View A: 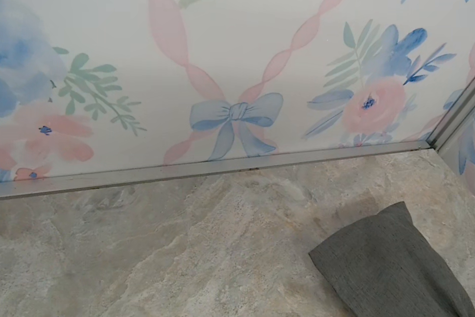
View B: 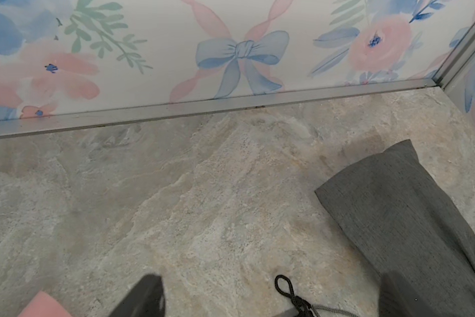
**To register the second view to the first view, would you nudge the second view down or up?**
Down

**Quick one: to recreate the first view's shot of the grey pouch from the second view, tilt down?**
No

